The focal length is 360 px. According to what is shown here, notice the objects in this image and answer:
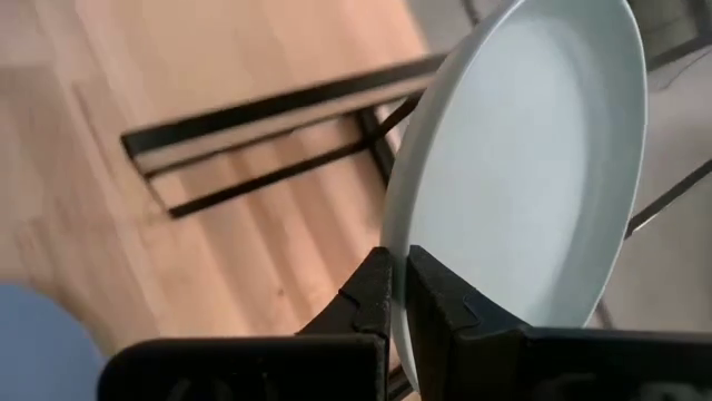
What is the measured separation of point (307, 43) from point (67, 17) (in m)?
0.21

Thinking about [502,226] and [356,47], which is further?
[356,47]

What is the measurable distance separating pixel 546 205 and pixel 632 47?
0.272ft

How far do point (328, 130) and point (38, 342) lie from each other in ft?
0.95

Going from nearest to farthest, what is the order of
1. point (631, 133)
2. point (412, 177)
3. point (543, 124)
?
1. point (412, 177)
2. point (543, 124)
3. point (631, 133)

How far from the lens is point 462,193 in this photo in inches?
5.89

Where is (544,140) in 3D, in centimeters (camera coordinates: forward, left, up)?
(17.6, -8.9, 3.0)

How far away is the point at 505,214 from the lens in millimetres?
174

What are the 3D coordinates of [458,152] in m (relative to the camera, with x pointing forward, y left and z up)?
(0.142, -0.038, 0.019)

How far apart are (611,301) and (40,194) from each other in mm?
2184

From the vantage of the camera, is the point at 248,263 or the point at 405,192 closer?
the point at 405,192

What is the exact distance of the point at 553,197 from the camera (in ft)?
0.64

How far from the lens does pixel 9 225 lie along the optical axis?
262mm

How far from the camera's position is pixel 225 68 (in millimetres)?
348

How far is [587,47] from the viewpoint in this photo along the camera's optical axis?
6.45 inches

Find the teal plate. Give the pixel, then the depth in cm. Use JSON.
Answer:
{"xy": [523, 167], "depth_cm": 17.3}

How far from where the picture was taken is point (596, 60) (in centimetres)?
17.0

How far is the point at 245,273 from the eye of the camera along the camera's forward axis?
324mm
